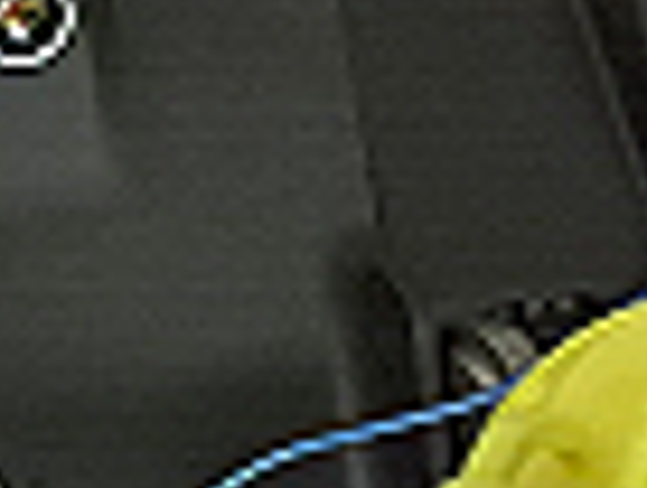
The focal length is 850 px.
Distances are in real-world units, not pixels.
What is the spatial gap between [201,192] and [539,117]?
221 millimetres

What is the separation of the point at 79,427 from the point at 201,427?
2.17 inches

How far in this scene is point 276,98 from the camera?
452 mm

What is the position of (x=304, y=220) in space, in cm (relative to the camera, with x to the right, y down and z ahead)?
(-1.0, -1.2, 43.5)

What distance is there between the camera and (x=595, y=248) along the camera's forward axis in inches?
19.84

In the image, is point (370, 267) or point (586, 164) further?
point (586, 164)

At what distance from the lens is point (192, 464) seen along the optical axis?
1.272ft

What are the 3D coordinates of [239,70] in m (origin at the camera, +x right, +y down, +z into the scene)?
(-0.045, -0.092, 0.452)

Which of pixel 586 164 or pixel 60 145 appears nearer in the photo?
pixel 60 145

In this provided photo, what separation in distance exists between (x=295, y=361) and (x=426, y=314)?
7.1 centimetres

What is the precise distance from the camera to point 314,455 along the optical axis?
398mm

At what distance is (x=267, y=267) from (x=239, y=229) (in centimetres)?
2.4

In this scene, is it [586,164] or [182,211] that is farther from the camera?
[586,164]

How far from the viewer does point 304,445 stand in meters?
0.381

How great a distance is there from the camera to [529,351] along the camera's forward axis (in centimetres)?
36.2

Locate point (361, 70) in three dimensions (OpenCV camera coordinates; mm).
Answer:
(22, -103, 506)

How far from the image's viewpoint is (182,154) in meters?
0.434

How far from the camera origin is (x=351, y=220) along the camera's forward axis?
17.28 inches

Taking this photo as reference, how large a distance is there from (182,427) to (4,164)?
15.5 centimetres

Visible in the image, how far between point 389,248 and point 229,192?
9.7 centimetres

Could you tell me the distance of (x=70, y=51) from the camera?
43.2cm
